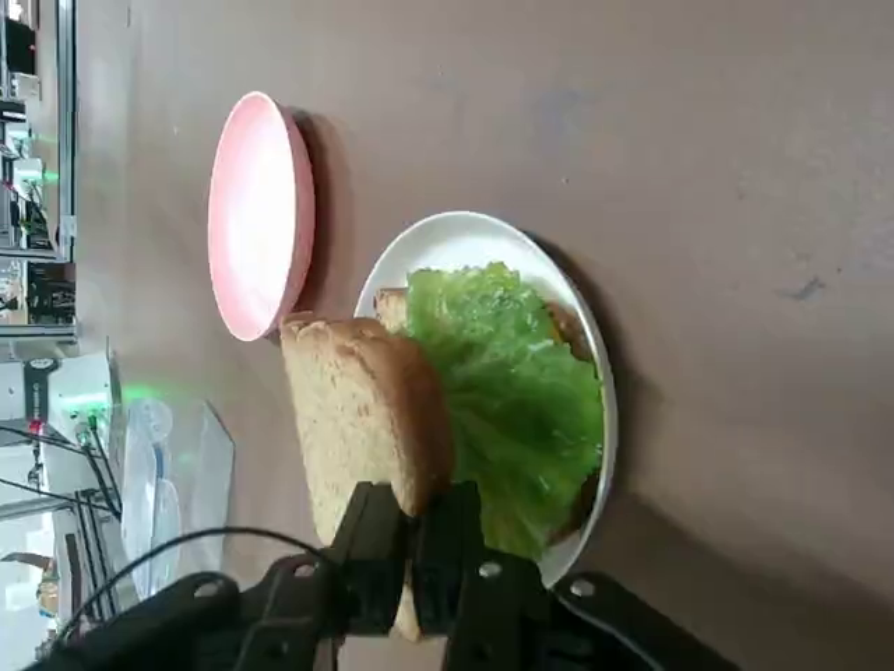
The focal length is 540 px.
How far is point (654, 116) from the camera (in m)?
0.196
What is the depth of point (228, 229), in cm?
50.5
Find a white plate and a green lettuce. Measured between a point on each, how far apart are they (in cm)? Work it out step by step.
White plate: at (451, 241), depth ≈ 26.7 cm
Green lettuce: at (523, 399), depth ≈ 19.8 cm
Difference in the image plane ≈ 7.5 cm
Depth difference = 26.7 - 19.8 = 6.9 cm
Distance = √(difference in the image plane² + depth difference²) = √(7.5² + 6.9²) = 10.2 cm
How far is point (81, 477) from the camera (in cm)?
199.3
